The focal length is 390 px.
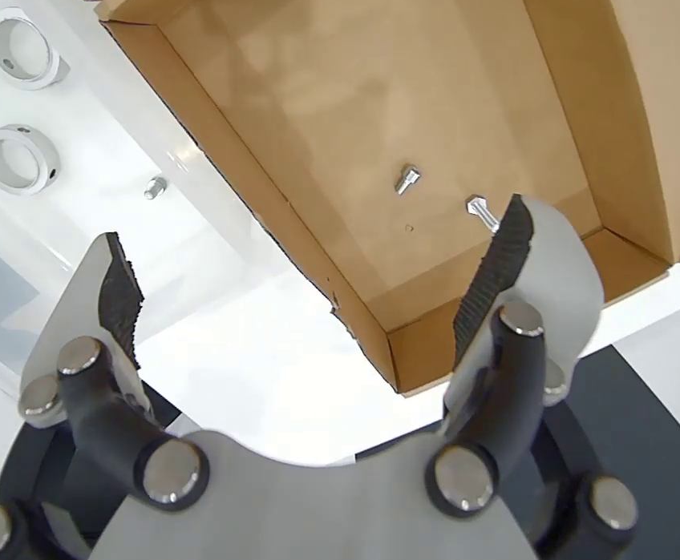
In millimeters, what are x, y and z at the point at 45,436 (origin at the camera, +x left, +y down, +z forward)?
(58, 31, 78)

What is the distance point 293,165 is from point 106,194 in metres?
0.144

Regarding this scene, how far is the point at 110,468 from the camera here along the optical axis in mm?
65

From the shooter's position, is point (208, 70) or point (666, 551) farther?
point (666, 551)

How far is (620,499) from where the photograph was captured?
2.84 inches

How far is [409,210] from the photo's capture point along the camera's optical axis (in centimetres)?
29.4

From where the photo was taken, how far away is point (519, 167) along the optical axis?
278 mm

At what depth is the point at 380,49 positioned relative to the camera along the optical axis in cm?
22.6

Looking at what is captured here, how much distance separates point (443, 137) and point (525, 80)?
0.216ft

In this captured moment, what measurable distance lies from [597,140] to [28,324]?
423 millimetres

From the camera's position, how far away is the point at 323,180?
0.904ft

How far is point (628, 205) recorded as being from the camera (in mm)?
264

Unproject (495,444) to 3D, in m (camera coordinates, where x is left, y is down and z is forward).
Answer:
(-0.025, 0.027, 0.069)

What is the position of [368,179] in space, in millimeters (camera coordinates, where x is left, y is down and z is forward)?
(-18, -73, 278)

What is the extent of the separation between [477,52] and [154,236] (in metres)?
0.273

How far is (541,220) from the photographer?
0.099 metres

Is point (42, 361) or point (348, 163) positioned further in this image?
point (348, 163)

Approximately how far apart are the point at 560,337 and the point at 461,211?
0.224 m

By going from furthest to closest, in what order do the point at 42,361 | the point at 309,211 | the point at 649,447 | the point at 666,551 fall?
1. the point at 649,447
2. the point at 666,551
3. the point at 309,211
4. the point at 42,361

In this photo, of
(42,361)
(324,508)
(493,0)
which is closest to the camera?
(324,508)

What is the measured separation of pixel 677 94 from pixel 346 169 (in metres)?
0.206

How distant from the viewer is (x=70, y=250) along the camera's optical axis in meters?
0.304
